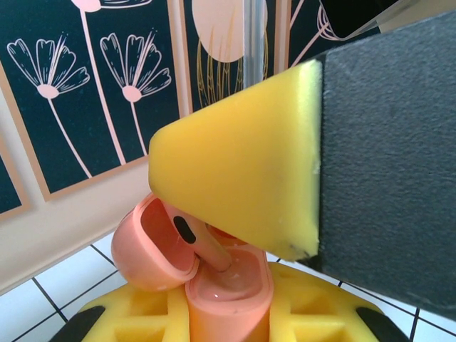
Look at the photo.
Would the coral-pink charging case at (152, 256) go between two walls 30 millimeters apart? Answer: yep
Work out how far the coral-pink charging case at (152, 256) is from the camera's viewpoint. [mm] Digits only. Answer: 56
